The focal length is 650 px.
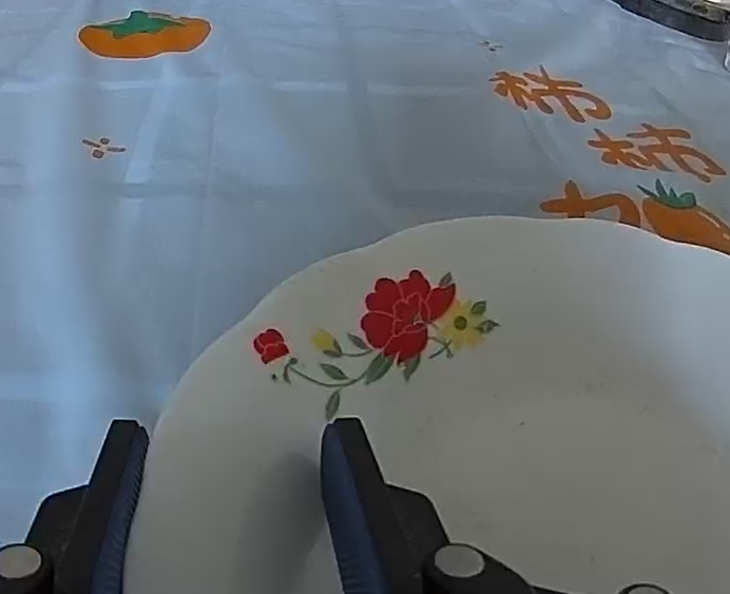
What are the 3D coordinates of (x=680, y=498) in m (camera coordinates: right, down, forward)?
(0.083, 0.051, 0.147)

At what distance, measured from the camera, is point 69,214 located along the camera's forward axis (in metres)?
0.230

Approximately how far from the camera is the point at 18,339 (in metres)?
0.181

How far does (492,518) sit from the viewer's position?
0.456 feet

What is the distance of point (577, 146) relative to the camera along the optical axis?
31.8 centimetres

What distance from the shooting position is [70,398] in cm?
16.9

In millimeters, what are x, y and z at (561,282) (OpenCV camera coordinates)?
(54, -4, 171)

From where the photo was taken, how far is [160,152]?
10.63 inches

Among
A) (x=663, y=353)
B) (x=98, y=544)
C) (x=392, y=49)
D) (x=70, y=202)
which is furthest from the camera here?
(x=392, y=49)

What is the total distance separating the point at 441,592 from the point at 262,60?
1.101ft

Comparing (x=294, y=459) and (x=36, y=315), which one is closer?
(x=294, y=459)

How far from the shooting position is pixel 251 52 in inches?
14.42

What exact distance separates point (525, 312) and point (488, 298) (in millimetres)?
11

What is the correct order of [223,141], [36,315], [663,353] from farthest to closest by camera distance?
[223,141]
[36,315]
[663,353]

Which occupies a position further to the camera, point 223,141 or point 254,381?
point 223,141

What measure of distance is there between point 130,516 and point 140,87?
280mm

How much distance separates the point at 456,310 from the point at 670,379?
2.58 inches

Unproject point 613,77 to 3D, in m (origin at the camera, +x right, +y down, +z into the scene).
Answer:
(0.176, -0.145, 0.406)

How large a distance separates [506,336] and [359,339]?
1.62 inches

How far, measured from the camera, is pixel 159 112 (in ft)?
0.977

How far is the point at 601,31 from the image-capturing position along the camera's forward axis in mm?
490

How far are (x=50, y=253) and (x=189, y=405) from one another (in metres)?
0.130

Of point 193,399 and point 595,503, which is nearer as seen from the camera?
point 193,399
